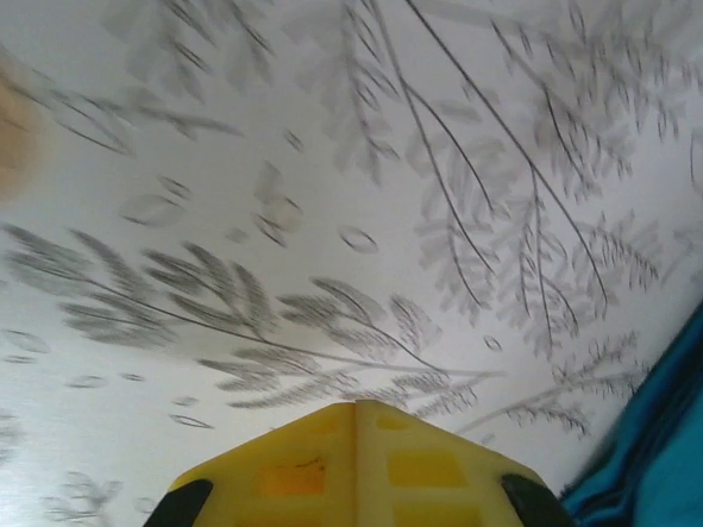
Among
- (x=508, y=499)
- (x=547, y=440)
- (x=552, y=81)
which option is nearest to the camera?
(x=508, y=499)

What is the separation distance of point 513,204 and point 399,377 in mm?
49

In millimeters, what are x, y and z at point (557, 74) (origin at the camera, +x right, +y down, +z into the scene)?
(40, -37, 90)

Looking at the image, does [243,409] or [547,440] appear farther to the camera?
[547,440]

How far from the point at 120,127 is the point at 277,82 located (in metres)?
0.03

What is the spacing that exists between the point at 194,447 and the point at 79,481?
0.03 metres

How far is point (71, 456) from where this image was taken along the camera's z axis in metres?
0.10

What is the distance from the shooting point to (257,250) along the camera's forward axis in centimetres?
9.1

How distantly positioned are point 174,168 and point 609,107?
8.8 centimetres

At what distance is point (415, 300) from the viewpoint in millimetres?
105

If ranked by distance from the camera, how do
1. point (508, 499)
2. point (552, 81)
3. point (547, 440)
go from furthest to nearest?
point (547, 440)
point (552, 81)
point (508, 499)

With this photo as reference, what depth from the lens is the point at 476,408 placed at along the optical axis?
0.411ft

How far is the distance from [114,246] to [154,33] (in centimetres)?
3.8

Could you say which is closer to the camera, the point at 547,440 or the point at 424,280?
the point at 424,280

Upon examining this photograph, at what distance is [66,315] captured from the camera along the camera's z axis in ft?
0.29

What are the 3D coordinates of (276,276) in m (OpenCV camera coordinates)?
(-0.015, 0.003, 0.094)

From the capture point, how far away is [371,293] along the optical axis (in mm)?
102

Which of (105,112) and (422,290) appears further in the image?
(422,290)

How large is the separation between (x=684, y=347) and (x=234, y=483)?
130 mm

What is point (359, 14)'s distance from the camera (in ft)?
0.25

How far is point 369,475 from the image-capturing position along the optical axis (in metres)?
0.07

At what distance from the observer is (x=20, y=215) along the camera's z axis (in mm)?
78

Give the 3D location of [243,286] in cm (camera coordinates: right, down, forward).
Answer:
(-2.2, 0.5, 9.4)
